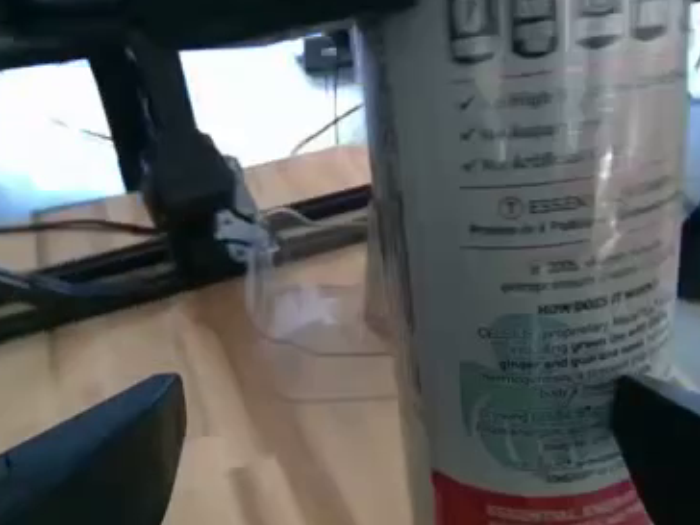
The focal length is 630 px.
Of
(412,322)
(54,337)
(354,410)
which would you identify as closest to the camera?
(412,322)

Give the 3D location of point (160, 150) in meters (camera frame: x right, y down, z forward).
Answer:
(-0.175, -0.102, 0.578)

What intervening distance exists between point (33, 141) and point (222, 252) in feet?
6.187

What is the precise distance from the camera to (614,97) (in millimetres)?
93

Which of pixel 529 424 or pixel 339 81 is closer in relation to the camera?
pixel 529 424

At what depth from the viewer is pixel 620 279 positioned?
3.90 inches

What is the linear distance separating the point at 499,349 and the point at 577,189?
28 mm

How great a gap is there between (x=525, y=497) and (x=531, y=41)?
7.7 cm

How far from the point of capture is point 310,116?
2457mm

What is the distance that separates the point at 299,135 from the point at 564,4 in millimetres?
2325

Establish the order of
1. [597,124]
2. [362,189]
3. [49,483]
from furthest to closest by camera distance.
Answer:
[362,189], [597,124], [49,483]

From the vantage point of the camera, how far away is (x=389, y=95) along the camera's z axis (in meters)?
0.104

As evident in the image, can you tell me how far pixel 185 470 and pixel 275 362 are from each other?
13.6 centimetres

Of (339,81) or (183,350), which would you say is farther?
(339,81)

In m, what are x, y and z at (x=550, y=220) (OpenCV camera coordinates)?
(0.031, -0.006, 0.097)

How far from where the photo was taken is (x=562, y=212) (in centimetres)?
9.6

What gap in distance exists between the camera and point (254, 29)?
0.111 meters

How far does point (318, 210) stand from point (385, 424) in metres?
0.295

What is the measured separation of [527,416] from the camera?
10.5 cm

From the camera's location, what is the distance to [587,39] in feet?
0.295

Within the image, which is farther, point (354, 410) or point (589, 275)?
point (354, 410)

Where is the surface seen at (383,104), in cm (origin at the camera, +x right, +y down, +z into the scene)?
(0.6, -2.6, 10.6)

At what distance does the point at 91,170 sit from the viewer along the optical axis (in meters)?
2.118
